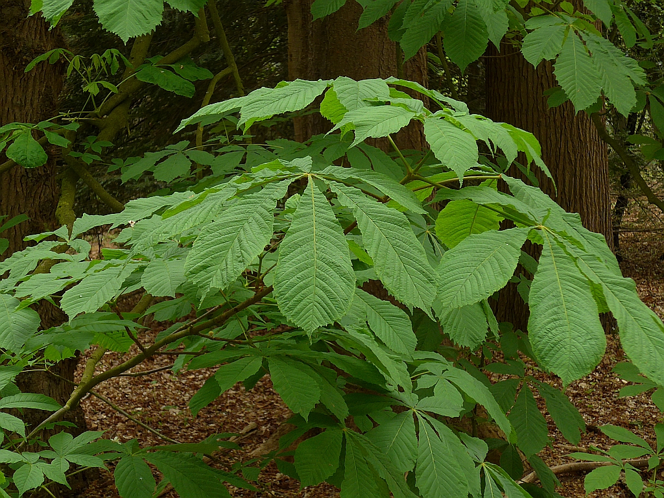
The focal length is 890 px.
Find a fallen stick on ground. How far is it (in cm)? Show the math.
Location: (583, 467)
Endpoints: (519, 480), (646, 460)
Span in the image = √((646 - 519)² + (480 - 460)²) = 129 px
True span ≈ 46.2 cm
Depth = focal length · true span / span in the image = 890 · 46.2 / 129 = 318.7 cm
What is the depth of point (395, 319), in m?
1.766
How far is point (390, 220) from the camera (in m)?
1.586
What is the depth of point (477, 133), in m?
1.624
